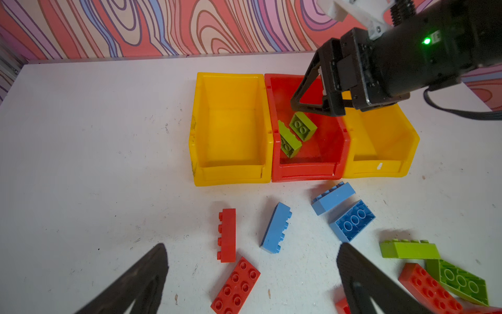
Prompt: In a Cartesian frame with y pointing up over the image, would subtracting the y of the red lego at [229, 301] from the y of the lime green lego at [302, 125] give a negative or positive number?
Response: Positive.

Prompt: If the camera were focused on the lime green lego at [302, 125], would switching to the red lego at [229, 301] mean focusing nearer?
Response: Yes.

